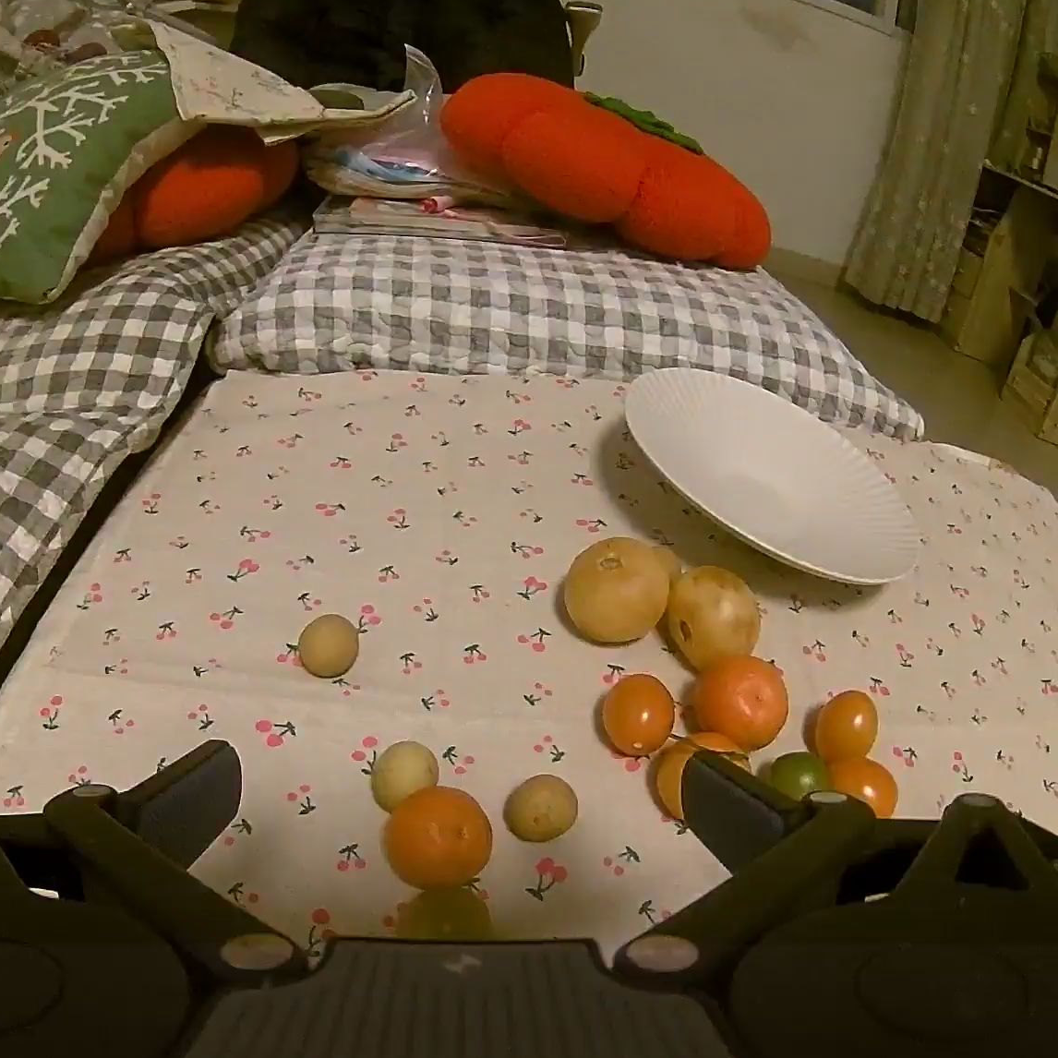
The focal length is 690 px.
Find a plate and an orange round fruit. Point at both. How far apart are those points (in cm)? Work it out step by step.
Plate: at (771, 472), depth ≈ 44.6 cm
Orange round fruit: at (438, 831), depth ≈ 22.9 cm
Offset in the image plane ≈ 28.2 cm
Depth offset = 44.6 − 22.9 = 21.7 cm
Straight-line distance = √(offset in the image plane² + depth offset²) = √(28.2² + 21.7²) = 35.6 cm
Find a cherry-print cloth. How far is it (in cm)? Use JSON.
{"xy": [427, 510], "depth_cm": 40.2}
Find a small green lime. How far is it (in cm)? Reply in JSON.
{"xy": [797, 772], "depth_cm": 26.0}
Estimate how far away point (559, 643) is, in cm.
33.4
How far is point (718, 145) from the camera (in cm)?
189.1
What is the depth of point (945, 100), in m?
1.356
